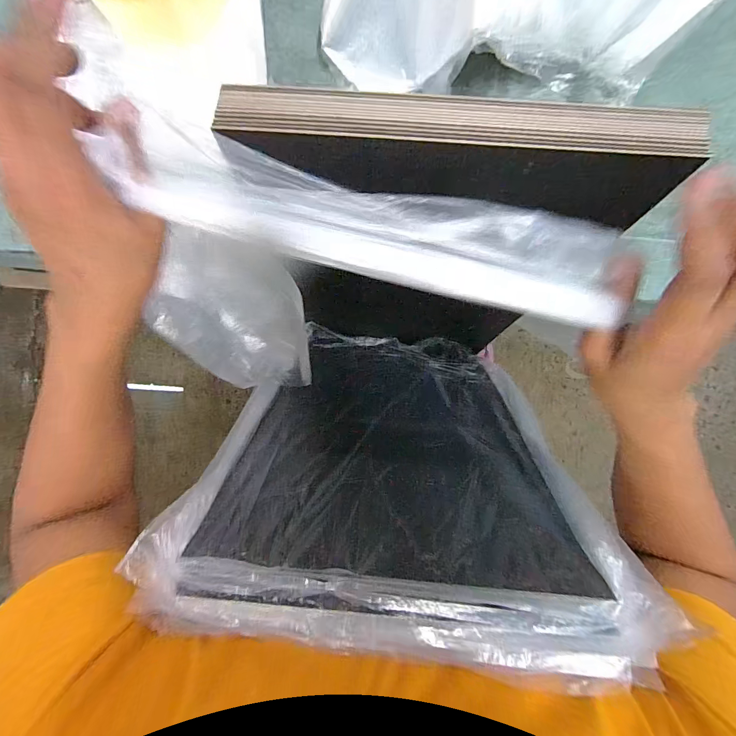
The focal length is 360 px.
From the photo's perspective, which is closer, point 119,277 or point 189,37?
point 119,277

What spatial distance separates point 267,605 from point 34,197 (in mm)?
235

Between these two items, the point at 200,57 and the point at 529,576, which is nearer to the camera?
the point at 529,576

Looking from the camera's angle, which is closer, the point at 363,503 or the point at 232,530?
the point at 232,530

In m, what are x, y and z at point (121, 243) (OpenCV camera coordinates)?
(-0.126, -0.064, 0.182)

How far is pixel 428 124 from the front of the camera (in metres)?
0.236

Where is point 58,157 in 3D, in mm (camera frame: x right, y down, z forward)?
(-132, -90, 151)

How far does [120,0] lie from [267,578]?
0.491 meters

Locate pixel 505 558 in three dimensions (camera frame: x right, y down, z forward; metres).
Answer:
(0.086, 0.119, 0.222)

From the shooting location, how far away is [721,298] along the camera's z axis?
6.26 inches

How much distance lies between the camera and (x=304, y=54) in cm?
37.3

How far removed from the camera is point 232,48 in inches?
13.97

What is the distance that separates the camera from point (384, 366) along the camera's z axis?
45.7 cm

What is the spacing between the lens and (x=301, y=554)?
0.712 ft

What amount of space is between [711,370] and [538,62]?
139.6 centimetres

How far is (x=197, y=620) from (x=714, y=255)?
1.023 feet

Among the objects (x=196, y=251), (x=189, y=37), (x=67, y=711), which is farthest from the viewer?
(x=189, y=37)

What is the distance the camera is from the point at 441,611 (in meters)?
0.199

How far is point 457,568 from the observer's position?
0.707 ft

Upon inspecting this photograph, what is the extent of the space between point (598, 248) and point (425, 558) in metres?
0.203

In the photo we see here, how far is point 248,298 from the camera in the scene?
0.326 m

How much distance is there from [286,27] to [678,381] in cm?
47.2

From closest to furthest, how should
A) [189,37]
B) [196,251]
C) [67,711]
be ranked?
1. [67,711]
2. [196,251]
3. [189,37]
